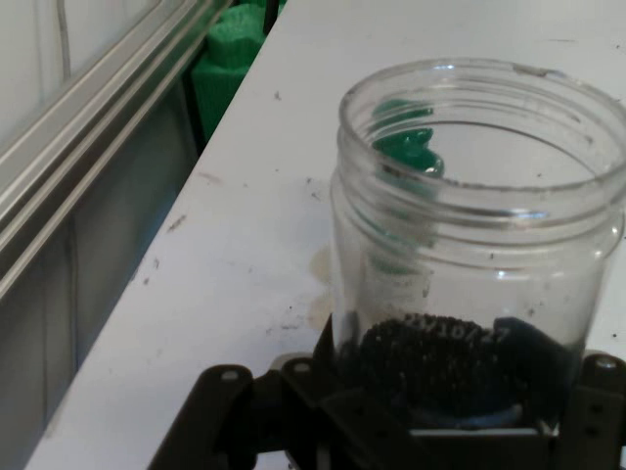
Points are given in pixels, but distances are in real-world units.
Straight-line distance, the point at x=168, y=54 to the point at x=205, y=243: 370 millimetres.
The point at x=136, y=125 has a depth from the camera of 616 millimetres.
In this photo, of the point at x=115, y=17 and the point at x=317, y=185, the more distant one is the point at x=115, y=17.
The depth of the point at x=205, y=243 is 388 millimetres.
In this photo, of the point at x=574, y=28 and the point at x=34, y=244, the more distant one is the point at x=574, y=28.
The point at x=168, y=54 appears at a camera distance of 677 millimetres.
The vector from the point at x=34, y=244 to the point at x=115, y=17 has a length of 349 millimetres.
